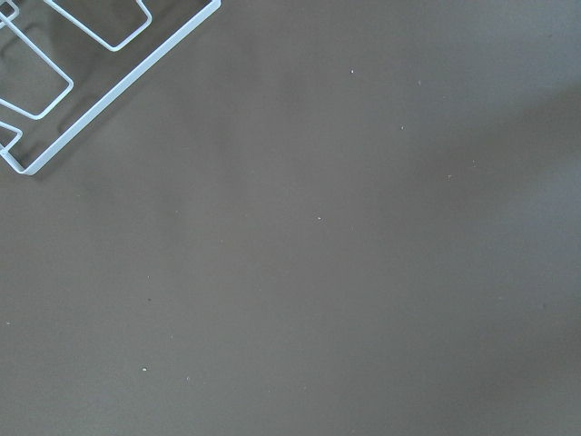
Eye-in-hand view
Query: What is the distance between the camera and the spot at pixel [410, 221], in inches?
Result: ~14.6 inches
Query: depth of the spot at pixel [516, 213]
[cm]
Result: ~37.5 centimetres
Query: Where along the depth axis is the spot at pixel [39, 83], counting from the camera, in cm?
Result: ~36.1 centimetres
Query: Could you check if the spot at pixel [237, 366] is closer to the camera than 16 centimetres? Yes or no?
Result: no
